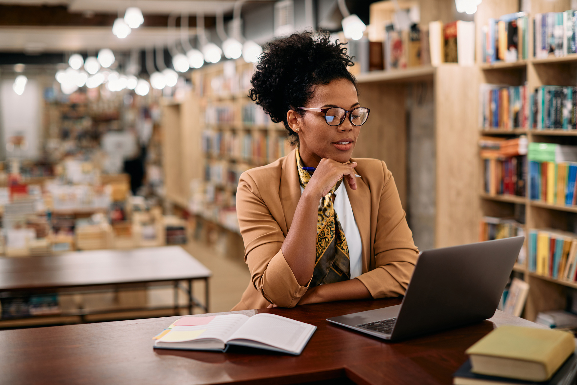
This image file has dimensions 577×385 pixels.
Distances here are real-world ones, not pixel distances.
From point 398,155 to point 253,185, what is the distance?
2.90m

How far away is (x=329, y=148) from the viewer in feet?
5.67

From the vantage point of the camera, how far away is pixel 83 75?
909 cm

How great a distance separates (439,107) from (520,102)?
0.48m

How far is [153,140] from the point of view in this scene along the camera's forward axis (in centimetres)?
1199

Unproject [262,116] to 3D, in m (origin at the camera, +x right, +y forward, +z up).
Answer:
(-0.29, 6.12, 0.85)

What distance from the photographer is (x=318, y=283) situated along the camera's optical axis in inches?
69.5

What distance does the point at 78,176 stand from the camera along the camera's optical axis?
692cm

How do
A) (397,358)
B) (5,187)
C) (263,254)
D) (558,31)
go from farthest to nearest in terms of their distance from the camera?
(5,187) > (558,31) > (263,254) > (397,358)

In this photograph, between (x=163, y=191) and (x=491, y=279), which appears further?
(x=163, y=191)

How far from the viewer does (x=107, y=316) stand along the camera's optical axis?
192 inches

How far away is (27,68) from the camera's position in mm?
13492

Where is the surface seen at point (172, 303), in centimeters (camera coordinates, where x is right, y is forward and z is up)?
(-116, 551, -112)

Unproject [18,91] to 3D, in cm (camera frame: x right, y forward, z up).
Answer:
(-675, 1366, 253)

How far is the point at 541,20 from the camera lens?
10.1 feet

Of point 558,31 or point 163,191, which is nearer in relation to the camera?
point 558,31

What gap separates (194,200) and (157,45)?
4223 mm

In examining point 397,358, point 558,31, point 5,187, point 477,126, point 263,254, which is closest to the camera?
point 397,358

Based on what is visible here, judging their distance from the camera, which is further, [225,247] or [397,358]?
[225,247]

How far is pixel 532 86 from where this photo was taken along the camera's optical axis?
3.22m

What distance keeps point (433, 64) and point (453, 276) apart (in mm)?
2622

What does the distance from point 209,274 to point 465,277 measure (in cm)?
230

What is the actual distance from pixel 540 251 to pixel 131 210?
16.3ft
